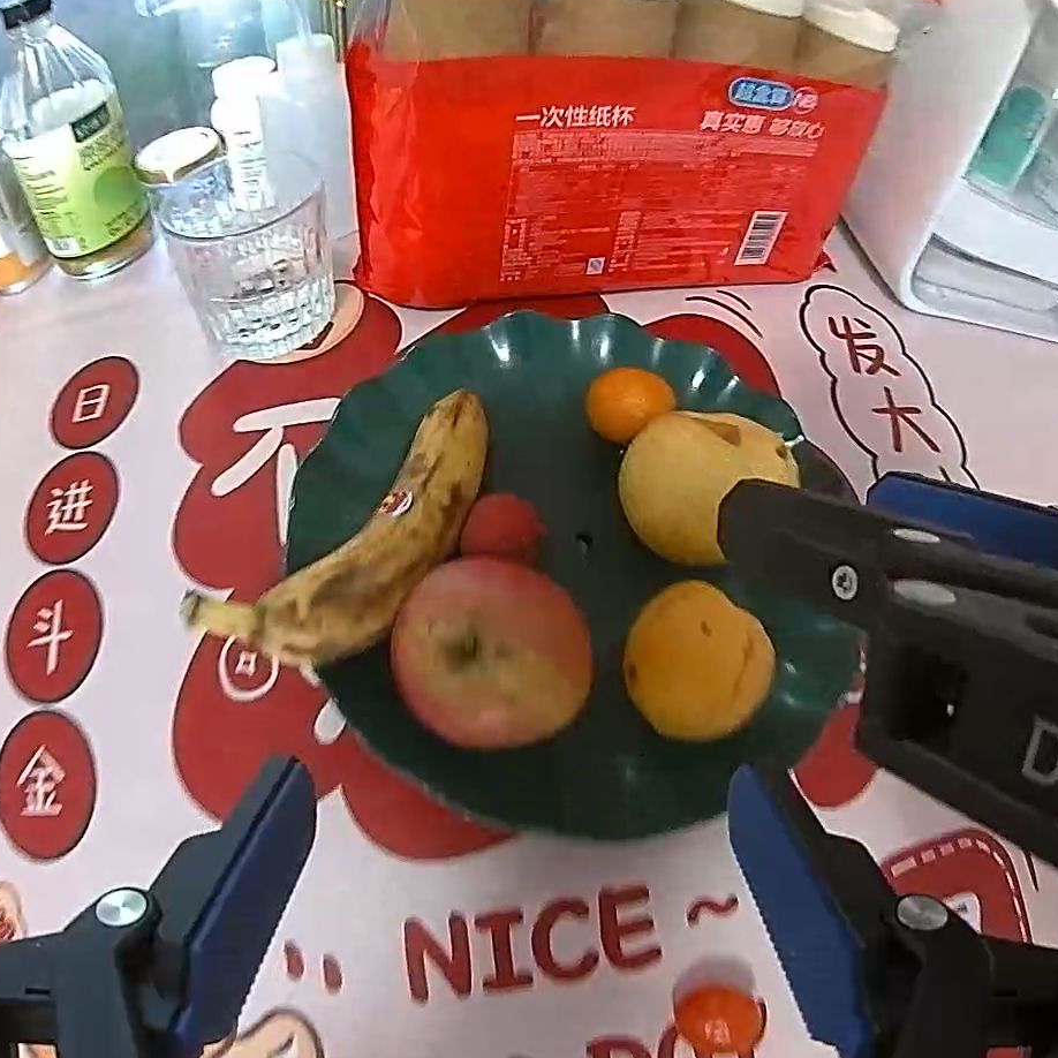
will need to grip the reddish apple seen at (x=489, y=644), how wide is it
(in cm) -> 6.4 cm.
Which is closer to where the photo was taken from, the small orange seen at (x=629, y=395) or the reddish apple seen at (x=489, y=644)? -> The reddish apple.
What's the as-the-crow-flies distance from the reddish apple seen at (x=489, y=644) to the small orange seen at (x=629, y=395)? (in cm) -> 13.6 cm.
